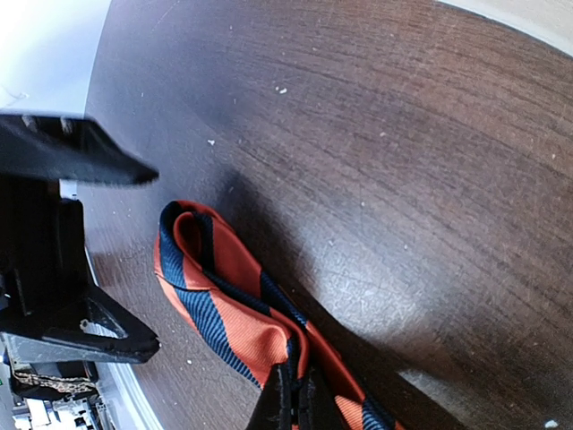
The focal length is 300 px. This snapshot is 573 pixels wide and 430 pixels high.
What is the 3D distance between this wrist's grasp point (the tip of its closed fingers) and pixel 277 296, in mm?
28

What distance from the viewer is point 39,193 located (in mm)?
119

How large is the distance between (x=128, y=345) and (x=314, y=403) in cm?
8.4

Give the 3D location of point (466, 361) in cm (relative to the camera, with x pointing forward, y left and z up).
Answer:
(6.2, -4.4, -3.7)

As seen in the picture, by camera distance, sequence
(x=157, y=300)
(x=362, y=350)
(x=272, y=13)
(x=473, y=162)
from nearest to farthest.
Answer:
(x=473, y=162) < (x=362, y=350) < (x=272, y=13) < (x=157, y=300)

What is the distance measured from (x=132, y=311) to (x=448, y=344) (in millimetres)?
267

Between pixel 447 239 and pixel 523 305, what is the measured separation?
0.03 metres

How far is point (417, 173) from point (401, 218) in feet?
0.04

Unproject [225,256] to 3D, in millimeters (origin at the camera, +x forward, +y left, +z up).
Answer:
(111, 25, -16)

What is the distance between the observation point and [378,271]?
8.0 cm

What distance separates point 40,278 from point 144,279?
9.3 centimetres

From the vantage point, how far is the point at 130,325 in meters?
0.12

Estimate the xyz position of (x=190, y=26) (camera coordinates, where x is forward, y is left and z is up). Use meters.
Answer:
(0.152, 0.061, 0.112)

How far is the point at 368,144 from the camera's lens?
8.0 cm

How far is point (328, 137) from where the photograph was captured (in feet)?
0.29

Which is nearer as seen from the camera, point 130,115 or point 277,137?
point 277,137

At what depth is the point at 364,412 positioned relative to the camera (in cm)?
7.5

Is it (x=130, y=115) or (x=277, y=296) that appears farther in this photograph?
(x=130, y=115)

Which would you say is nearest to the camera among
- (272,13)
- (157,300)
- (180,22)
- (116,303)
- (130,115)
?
(272,13)

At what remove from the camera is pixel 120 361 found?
3.99 inches

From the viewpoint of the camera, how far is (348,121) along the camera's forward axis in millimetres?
84

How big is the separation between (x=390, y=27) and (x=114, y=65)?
34.7 cm

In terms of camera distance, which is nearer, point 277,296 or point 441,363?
point 441,363

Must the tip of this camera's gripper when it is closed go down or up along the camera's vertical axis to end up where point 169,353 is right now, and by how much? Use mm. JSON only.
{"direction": "down", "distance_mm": 46}

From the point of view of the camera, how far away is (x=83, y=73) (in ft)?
1.42

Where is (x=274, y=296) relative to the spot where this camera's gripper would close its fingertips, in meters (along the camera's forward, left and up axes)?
(0.010, 0.007, 0.026)

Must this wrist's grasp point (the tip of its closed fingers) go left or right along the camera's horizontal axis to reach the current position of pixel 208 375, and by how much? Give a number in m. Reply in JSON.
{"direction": "left", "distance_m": 0.049}
